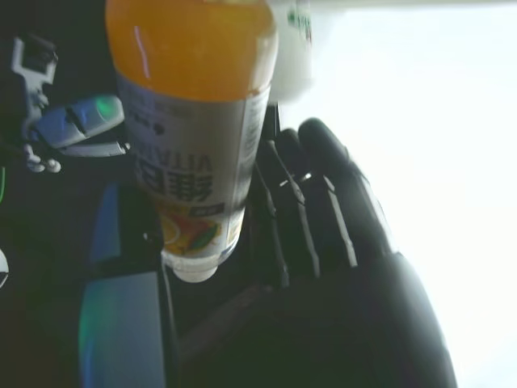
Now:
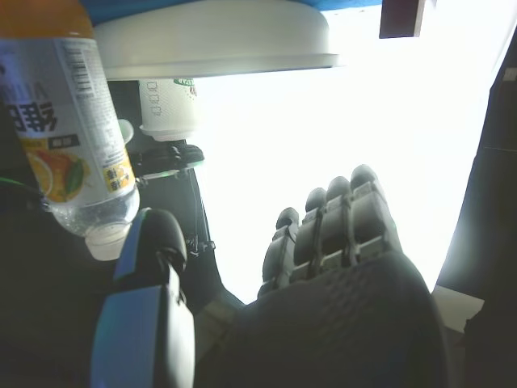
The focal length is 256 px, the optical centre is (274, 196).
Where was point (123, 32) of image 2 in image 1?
out of view
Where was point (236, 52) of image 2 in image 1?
out of view
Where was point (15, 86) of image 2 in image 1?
moved
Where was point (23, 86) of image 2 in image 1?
moved
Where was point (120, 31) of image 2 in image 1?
out of view
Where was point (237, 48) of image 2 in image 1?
out of view
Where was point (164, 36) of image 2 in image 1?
out of view
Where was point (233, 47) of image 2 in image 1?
out of view
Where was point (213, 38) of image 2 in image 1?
out of view
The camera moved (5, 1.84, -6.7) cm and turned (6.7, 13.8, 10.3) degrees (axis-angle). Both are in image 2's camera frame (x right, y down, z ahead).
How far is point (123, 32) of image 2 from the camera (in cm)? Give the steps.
In image 1: out of view, so can't triangulate
Depth by eye: about 18.6 cm
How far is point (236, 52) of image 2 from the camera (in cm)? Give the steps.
In image 1: out of view, so can't triangulate
Depth by eye: about 17.9 cm
